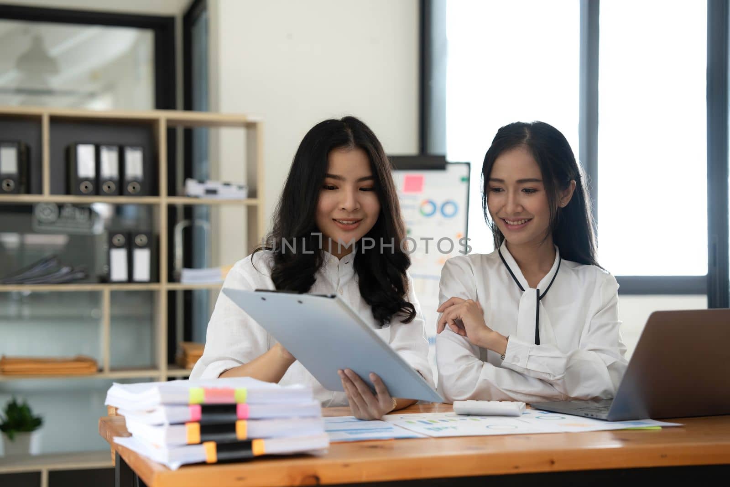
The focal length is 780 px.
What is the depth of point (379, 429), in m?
1.27
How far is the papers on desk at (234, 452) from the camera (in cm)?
102.3
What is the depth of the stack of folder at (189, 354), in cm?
379.5
